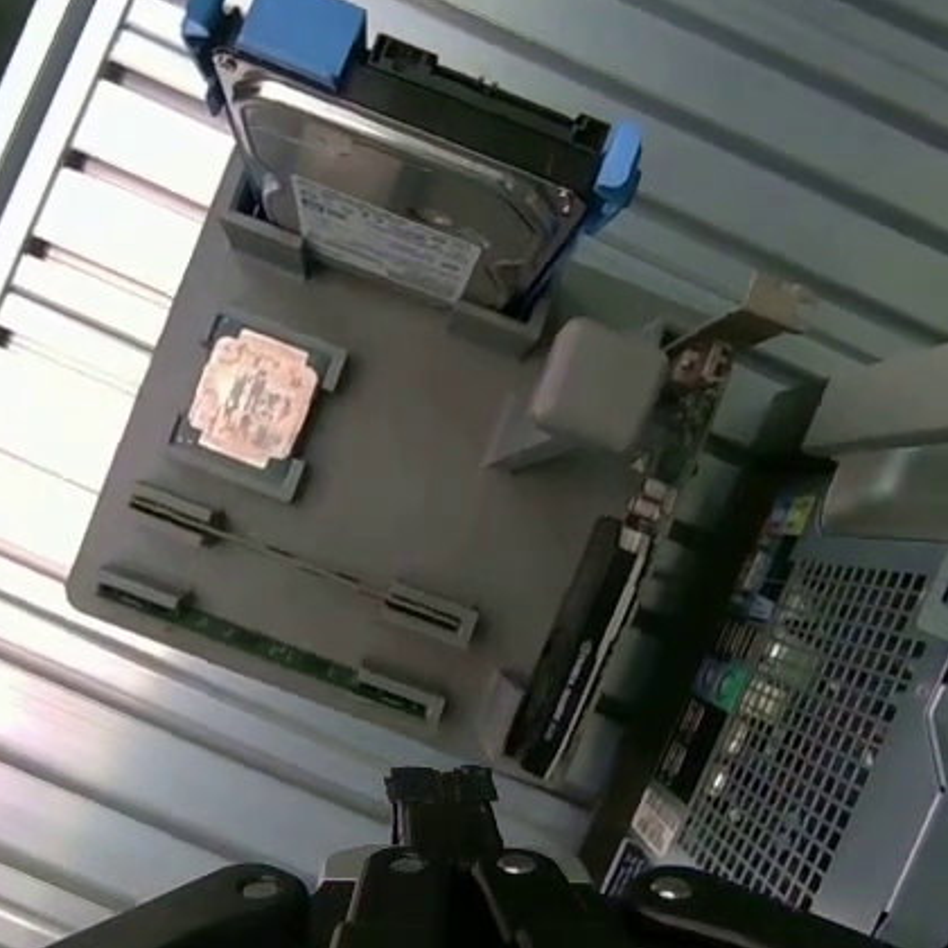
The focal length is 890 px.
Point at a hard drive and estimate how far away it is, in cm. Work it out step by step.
Location: (420, 177)
Endpoints: (210, 77), (576, 237)
Size in pixels = sqrt((576 - 210)^2 + (237 - 77)^2) = 399 px
True size ≈ 10.6 cm
Depth = focal length * true size / size in pixels = 890 * 10.6 / 399 = 23.6 cm
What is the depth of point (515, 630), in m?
0.362
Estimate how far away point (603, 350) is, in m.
0.227
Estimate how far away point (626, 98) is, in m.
0.373
